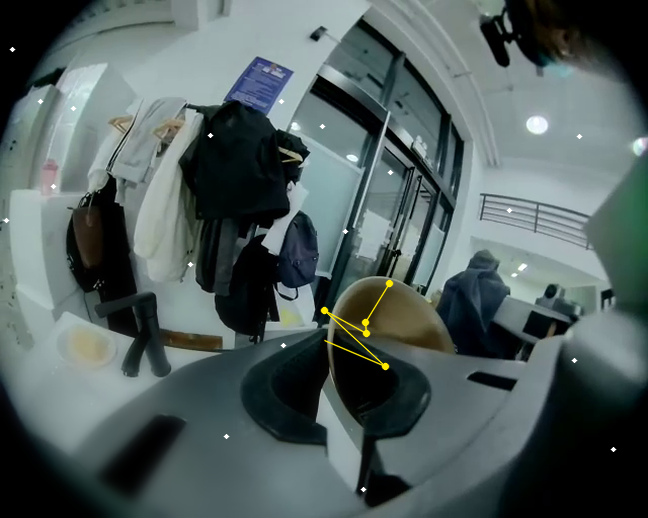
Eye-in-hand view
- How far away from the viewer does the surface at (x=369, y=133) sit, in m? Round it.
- 1.5 metres
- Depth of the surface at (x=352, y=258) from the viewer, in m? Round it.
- 1.7 metres
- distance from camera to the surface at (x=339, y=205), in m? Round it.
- 1.5 metres
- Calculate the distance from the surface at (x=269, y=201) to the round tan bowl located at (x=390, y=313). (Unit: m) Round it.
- 0.5 metres
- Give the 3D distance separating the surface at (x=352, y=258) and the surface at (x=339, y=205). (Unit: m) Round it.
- 0.6 metres
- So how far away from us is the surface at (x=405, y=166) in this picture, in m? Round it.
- 1.8 metres
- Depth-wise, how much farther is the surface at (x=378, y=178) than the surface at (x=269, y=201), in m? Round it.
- 1.1 metres
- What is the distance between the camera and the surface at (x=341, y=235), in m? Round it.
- 1.6 metres
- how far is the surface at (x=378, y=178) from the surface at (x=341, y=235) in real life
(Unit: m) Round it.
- 0.8 metres
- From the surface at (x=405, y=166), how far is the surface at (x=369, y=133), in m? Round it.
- 0.7 metres
